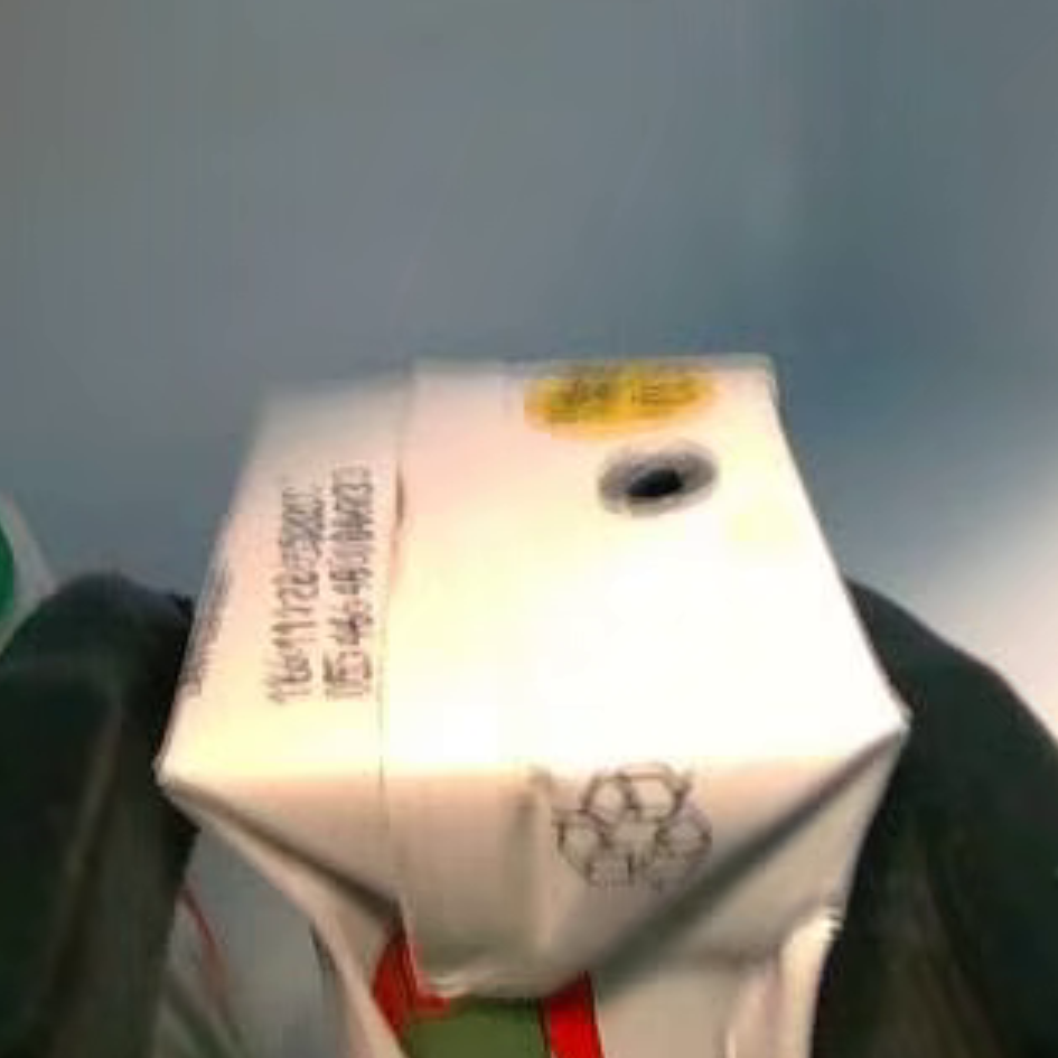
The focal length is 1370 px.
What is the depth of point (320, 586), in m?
0.079
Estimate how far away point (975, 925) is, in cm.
6.0
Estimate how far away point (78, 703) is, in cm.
7.1
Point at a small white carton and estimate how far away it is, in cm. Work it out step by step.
Pixel: (542, 713)
Edge pixels: (206, 826), (864, 826)
Apparent size = 864 − 206 = 658 px
Actual size ≈ 3.3 cm
Depth = focal length × actual size ÷ apparent size = 1370 × 3.3 ÷ 658 = 6.9 cm
